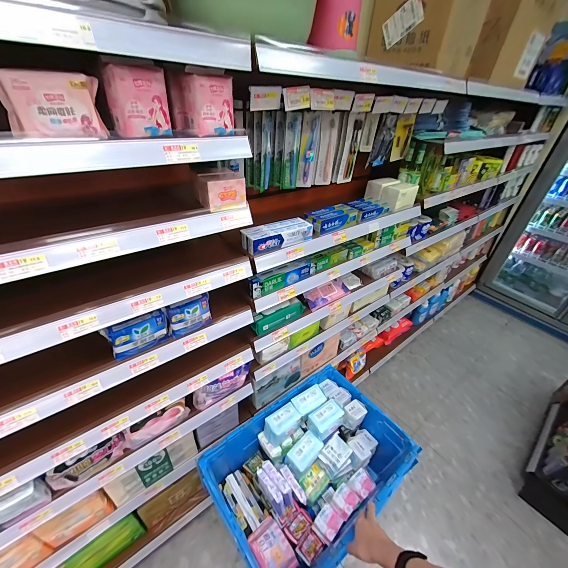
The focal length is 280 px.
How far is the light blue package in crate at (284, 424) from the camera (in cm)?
95.3
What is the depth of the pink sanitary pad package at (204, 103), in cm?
55.2
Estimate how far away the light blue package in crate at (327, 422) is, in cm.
96.5
